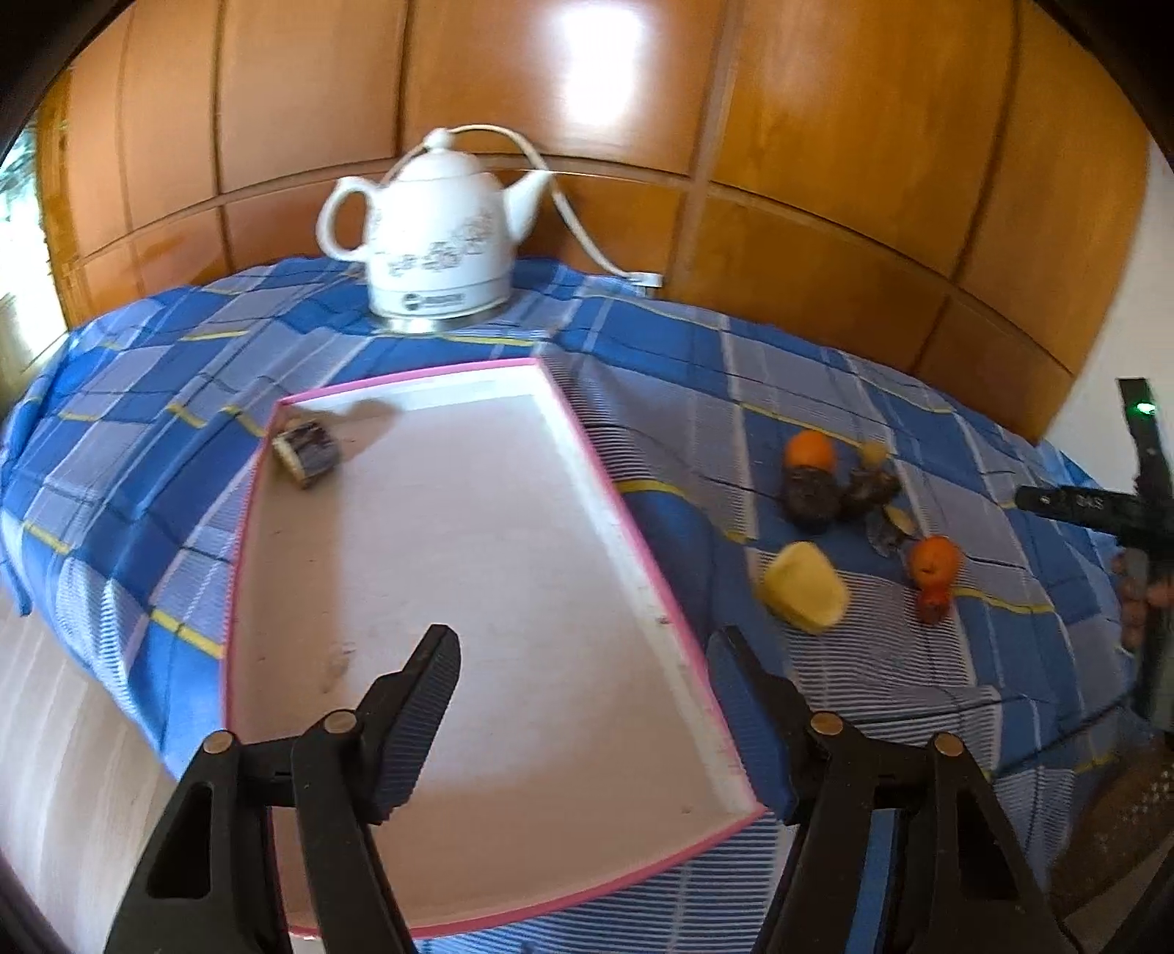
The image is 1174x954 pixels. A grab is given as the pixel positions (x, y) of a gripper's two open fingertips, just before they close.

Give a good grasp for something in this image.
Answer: [[844, 479], [849, 528]]

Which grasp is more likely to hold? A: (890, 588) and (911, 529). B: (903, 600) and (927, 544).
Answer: B

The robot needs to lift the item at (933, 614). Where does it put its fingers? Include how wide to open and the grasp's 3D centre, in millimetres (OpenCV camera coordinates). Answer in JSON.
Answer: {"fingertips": [[896, 574], [960, 584]], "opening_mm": 74, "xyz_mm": [242, 48, 244]}

